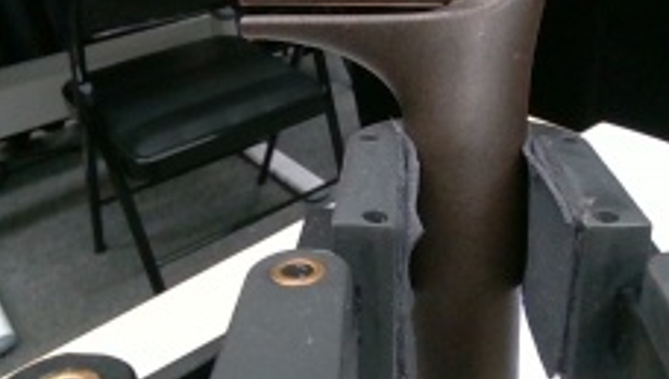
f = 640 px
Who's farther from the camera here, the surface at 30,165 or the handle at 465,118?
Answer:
The surface at 30,165 lies farther out.
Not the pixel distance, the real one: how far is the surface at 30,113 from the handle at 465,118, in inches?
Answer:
Estimated: 63.3 inches.
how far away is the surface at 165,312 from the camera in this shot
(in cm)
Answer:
It's roughly 42.0 centimeters from the lens.
